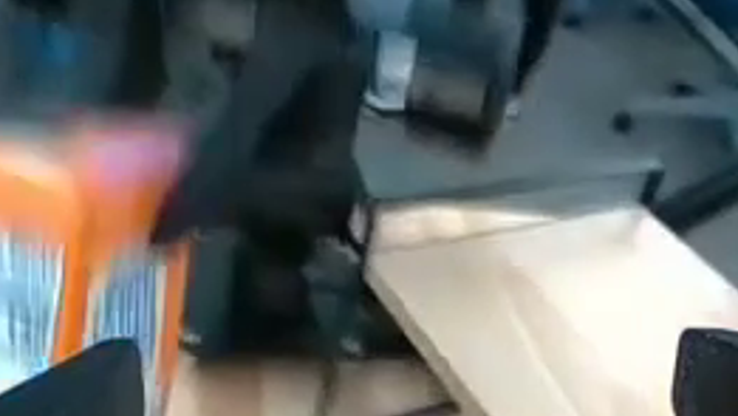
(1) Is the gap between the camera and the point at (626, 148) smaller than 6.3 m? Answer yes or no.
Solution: Yes
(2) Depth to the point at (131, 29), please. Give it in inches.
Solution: Approximately 12 in
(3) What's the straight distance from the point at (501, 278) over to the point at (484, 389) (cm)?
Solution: Approximately 8 cm
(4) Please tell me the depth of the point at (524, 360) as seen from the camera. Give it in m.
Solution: Approximately 0.43 m
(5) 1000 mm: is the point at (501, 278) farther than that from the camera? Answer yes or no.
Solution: No
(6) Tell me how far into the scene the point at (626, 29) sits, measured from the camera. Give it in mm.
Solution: Approximately 3367 mm
